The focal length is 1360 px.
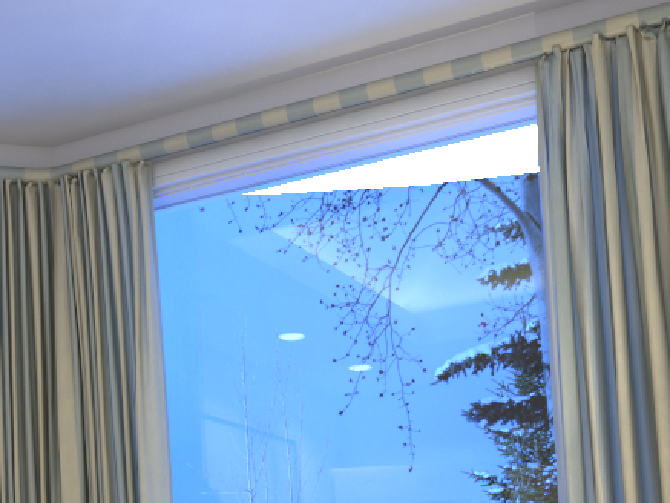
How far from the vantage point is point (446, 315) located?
136 inches

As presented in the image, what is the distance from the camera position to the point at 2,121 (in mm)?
3832

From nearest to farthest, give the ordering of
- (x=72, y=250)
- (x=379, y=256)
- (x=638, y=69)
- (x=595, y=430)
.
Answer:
1. (x=595, y=430)
2. (x=638, y=69)
3. (x=379, y=256)
4. (x=72, y=250)

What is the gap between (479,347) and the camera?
341 cm

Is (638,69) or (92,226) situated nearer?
(638,69)

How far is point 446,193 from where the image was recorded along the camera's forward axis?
11.7 feet

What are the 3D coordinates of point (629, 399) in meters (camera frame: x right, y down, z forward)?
(0.65, 0.33, 3.04)

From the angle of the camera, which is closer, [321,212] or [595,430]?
[595,430]

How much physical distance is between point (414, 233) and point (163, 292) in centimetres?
76

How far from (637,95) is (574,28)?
0.78ft

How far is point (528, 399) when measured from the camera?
332cm

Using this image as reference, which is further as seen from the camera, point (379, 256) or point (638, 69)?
point (379, 256)

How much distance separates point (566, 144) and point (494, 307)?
429 mm

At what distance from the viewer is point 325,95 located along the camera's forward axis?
3585mm

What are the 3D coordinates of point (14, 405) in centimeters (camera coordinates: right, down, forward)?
(-88, 42, 369)

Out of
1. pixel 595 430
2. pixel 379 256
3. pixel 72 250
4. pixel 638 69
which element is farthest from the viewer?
pixel 72 250

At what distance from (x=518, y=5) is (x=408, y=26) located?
10.6 inches

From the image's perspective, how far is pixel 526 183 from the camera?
137 inches

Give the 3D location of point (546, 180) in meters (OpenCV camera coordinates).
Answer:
(0.50, -0.16, 3.31)

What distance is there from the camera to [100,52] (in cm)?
349

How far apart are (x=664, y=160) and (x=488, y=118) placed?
19.5 inches

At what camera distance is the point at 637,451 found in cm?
303

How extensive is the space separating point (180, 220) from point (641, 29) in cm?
134
